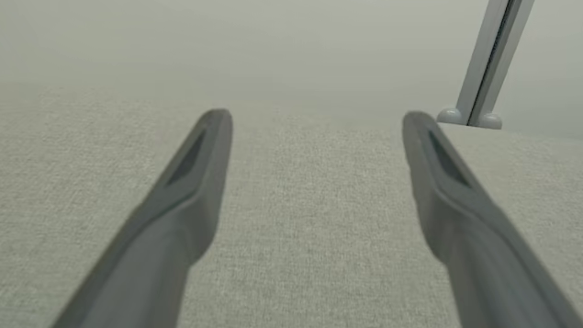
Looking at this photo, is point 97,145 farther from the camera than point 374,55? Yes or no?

no

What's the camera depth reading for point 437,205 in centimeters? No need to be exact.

approximately 8 cm

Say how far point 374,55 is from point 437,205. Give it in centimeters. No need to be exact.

approximately 64 cm

